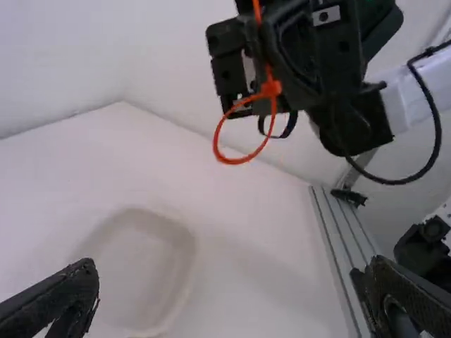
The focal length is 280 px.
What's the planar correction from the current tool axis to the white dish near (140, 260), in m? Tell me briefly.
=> The gripper should go 0.127 meters left and 0.206 meters down.
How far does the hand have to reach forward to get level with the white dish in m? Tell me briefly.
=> Something like 0.218 meters.
